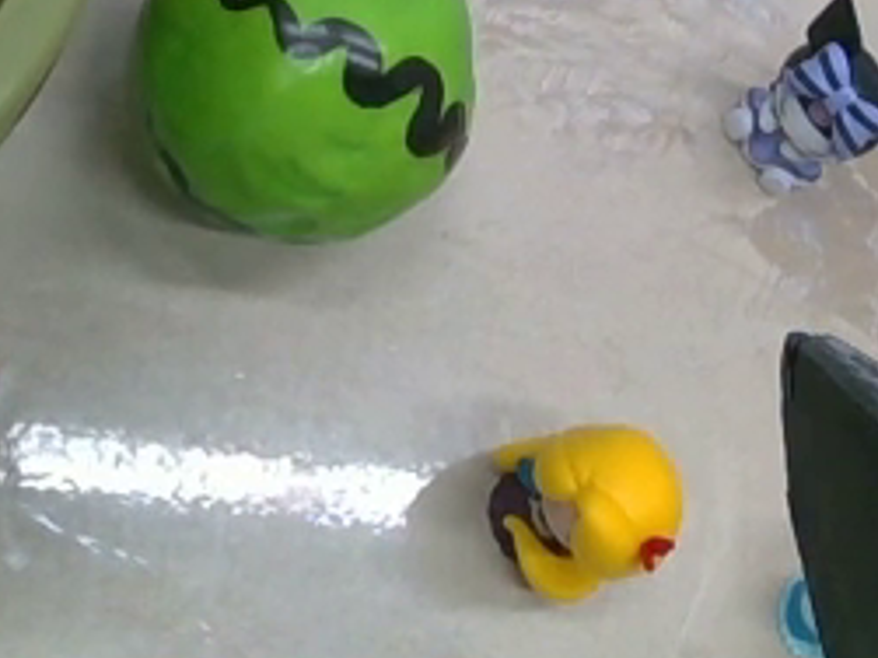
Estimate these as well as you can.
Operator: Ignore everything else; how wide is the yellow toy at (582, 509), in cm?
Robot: roughly 3.4 cm
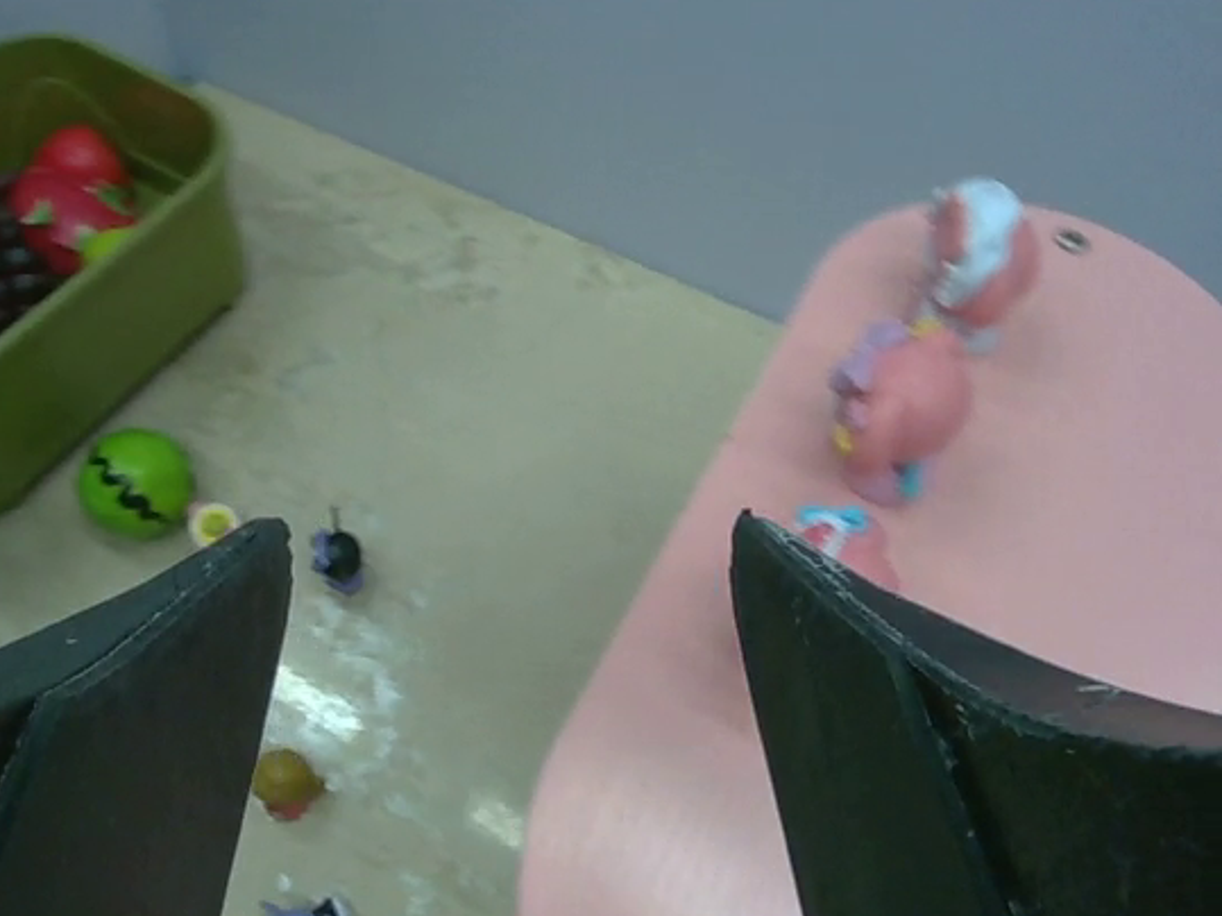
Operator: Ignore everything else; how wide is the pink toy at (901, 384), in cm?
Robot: roughly 4.0 cm
